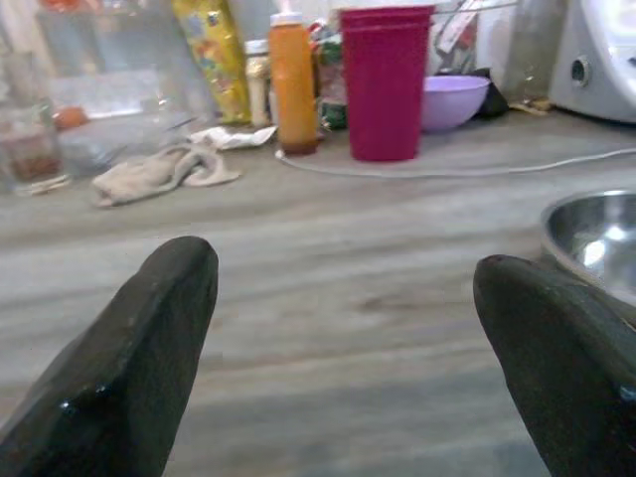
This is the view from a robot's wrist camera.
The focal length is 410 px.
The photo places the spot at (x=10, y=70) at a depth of 42.8 centimeters.
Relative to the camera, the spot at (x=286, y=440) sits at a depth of 16.5 centimeters.
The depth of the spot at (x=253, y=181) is 45.5 centimeters.
